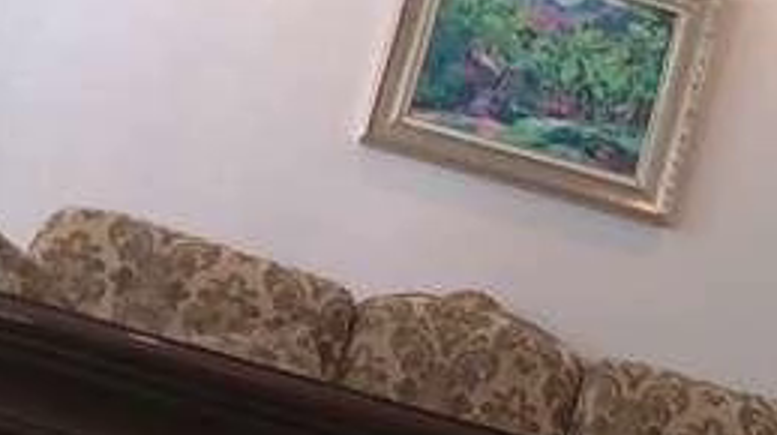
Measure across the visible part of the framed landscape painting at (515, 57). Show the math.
True span ≈ 77.6 cm
Opposite edges: (399, 26), (695, 106)
Span in pixels = sqrt((695 - 399)^2 + (106 - 26)^2) = 307 px
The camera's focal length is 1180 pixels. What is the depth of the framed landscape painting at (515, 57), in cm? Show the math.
Depth = focal length * true span / span in pixels = 1180 * 77.6 / 307 = 298.3 cm
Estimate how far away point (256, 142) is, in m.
2.961
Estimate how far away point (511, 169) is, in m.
2.946
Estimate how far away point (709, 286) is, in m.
2.912
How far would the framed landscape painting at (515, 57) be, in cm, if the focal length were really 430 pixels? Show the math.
Depth = focal length * true span / span in pixels = 430 * 77.6 / 307 = 108.7 cm
